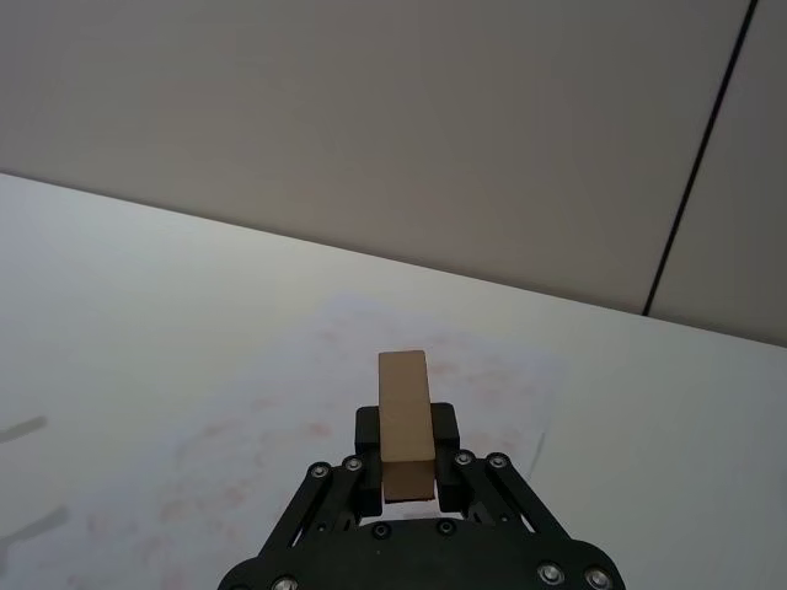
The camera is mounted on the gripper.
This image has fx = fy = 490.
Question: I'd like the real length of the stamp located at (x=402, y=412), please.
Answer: 5.2cm

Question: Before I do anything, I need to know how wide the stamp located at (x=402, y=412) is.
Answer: 1.8cm

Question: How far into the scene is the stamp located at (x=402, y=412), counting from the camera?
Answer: 16.9cm

